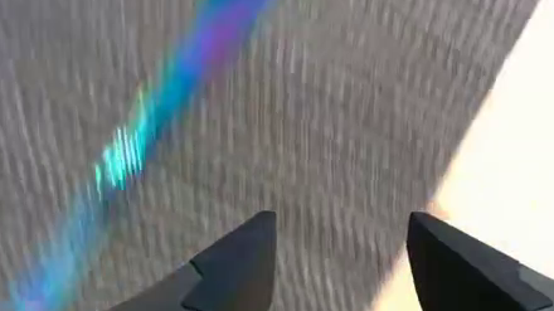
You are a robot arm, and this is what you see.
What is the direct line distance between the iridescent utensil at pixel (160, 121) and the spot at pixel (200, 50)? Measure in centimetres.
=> 2.9cm
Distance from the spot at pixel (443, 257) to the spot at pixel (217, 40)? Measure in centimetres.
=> 11.1cm
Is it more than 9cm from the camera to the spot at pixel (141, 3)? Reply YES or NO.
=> YES
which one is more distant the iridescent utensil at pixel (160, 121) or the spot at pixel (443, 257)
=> the iridescent utensil at pixel (160, 121)
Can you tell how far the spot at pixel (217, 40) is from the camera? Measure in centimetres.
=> 15.3cm
